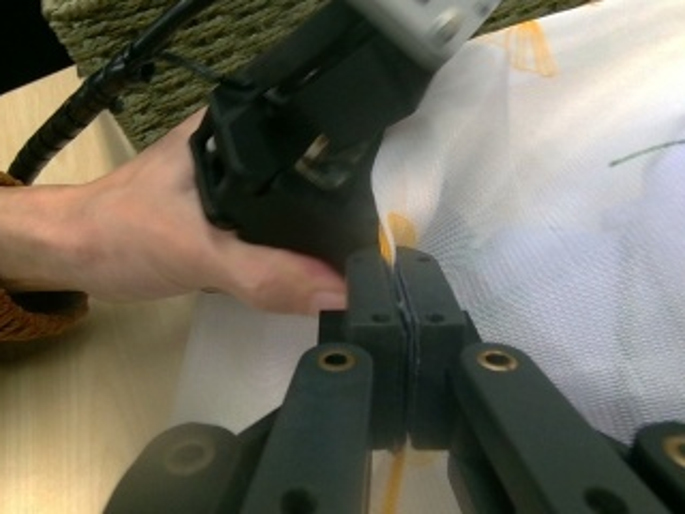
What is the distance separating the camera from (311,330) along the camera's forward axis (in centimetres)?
21.7

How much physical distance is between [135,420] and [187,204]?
12.1cm

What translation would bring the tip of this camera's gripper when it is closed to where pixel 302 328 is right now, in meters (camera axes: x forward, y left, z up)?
(0.107, 0.028, -0.027)

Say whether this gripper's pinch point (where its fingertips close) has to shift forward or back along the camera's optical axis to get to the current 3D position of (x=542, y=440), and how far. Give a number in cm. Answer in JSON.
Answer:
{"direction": "back", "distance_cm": 5.9}

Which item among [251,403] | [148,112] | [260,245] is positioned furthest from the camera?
[148,112]

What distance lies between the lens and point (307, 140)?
13.2 centimetres

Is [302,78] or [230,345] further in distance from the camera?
[230,345]

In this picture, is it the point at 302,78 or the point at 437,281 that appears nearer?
the point at 437,281

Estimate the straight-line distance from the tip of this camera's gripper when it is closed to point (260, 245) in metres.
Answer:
0.046

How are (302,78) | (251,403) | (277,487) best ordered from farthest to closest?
(251,403) > (302,78) > (277,487)

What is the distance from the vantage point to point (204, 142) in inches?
5.74

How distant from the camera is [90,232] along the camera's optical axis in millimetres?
161

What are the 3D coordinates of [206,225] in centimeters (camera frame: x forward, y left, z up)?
(14.4, 4.2, 1.0)

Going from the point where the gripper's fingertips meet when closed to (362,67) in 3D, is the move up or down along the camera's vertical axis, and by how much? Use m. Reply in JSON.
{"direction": "up", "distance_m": 0.053}

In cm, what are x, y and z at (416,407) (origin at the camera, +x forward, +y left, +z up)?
(7.9, -1.3, -2.6)

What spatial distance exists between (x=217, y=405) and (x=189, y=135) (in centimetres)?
11.9

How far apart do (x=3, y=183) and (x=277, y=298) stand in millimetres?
148

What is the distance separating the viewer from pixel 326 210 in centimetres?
13.8

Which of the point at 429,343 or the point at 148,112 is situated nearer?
the point at 429,343

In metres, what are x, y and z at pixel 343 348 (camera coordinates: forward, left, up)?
(0.074, 0.000, -0.015)

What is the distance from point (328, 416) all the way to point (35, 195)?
0.582 ft

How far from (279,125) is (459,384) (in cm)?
9.2

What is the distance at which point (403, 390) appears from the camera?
0.081 m

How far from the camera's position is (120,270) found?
157 mm

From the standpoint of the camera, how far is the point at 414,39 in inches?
3.77

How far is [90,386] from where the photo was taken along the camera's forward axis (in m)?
0.229

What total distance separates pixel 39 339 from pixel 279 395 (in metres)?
0.146
